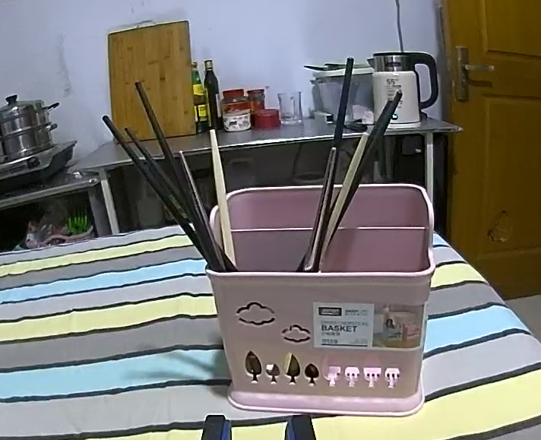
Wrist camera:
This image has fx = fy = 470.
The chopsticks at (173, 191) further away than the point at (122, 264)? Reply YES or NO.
NO
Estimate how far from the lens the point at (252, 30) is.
1.665 m
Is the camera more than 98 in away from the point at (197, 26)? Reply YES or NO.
NO
